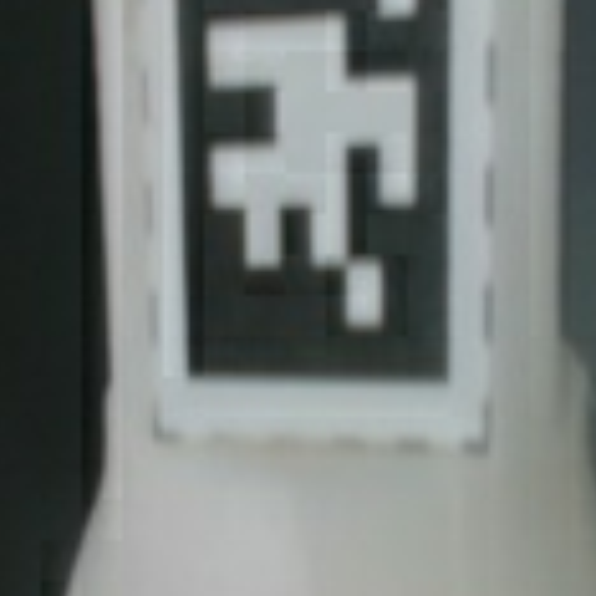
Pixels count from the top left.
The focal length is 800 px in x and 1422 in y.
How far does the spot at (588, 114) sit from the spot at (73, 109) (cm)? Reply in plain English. Going straight from the spot at (73, 109) to the spot at (588, 114) covers 9.2 cm.
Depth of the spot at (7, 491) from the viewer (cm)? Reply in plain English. The estimated depth of the spot at (7, 491) from the camera is 14.3 cm.
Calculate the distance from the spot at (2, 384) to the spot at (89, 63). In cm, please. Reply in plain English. The distance separating the spot at (2, 384) and the spot at (89, 63) is roughly 3.5 cm.
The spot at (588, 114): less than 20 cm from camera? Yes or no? yes
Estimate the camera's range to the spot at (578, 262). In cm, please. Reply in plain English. The camera depth at the spot at (578, 262) is 15.2 cm.
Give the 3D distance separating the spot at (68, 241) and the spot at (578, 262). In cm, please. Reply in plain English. The real-world distance between the spot at (68, 241) and the spot at (578, 262) is approximately 9.3 cm.
